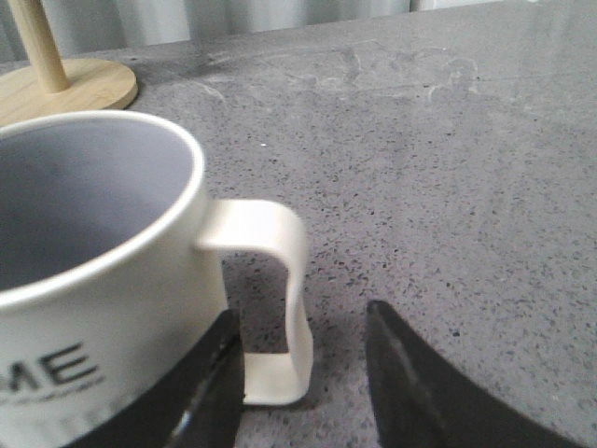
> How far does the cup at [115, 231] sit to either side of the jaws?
left by 6.7 cm
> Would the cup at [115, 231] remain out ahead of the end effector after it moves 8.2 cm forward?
no
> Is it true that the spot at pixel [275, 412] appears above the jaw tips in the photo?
no
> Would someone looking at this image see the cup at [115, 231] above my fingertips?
yes
